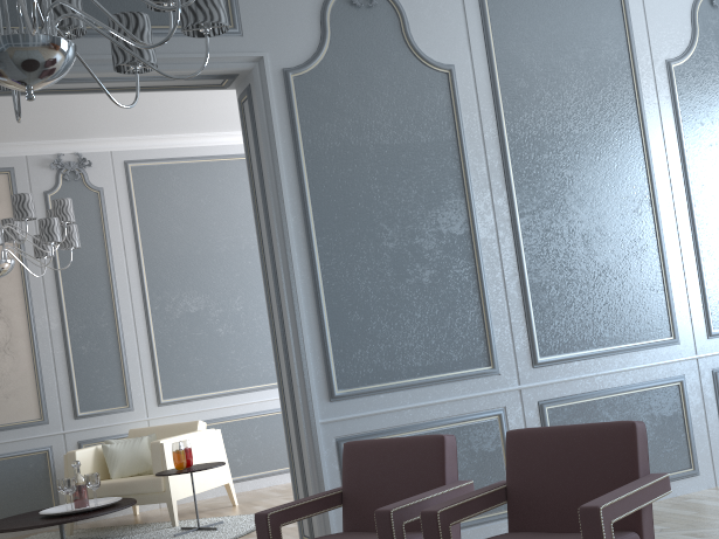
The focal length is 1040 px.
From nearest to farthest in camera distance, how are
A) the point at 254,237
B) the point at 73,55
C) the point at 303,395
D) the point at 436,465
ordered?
the point at 73,55 → the point at 436,465 → the point at 303,395 → the point at 254,237

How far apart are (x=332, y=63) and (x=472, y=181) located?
0.83 metres

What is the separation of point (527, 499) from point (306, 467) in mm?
1514

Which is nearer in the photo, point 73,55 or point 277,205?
point 73,55

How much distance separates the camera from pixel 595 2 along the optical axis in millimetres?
5137

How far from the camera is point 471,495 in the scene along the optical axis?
9.96 ft

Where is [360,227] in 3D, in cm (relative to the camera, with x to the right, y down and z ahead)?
(1, -18, 457)

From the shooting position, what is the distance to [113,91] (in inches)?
178

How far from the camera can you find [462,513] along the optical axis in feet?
9.70

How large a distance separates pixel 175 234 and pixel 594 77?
3.91 meters

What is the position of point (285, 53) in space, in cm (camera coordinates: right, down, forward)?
(-31, -93, 455)

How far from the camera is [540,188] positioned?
4902mm

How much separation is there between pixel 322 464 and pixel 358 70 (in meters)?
1.73

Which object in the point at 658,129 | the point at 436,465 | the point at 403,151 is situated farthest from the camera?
the point at 658,129

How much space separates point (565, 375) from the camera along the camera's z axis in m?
4.83

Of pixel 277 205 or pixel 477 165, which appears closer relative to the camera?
pixel 277 205

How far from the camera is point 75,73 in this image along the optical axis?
426 centimetres

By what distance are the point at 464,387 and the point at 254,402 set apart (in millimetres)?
3636

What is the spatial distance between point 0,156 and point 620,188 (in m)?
4.62

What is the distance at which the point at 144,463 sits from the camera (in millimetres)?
7061

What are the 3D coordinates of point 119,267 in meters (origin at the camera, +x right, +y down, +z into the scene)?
(-1.76, -0.01, 7.81)

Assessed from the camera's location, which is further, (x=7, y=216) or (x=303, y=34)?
(x=7, y=216)

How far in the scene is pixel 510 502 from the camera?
312 centimetres
